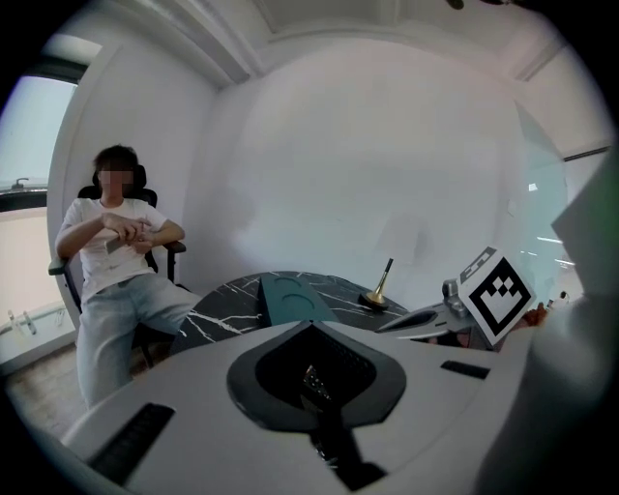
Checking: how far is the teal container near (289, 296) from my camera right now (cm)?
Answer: 36.1 cm
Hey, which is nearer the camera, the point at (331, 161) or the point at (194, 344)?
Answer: the point at (194, 344)
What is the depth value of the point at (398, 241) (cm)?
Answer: 48.3 cm
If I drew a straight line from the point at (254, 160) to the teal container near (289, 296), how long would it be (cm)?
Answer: 82.7 cm
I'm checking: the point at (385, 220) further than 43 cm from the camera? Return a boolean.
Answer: true
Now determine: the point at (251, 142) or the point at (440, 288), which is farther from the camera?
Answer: the point at (251, 142)
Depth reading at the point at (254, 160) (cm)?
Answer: 77.1 cm
